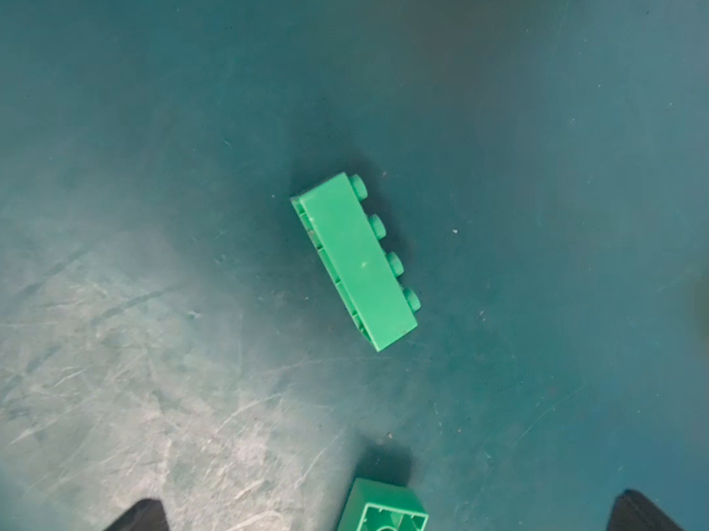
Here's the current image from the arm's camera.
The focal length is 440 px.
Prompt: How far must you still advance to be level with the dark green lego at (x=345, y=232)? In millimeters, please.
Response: 84 millimeters

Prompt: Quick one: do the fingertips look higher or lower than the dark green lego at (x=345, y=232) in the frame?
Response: Lower

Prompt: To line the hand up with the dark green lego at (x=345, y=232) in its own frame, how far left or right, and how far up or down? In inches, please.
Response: Left: 0.5 inches and up: 0.8 inches

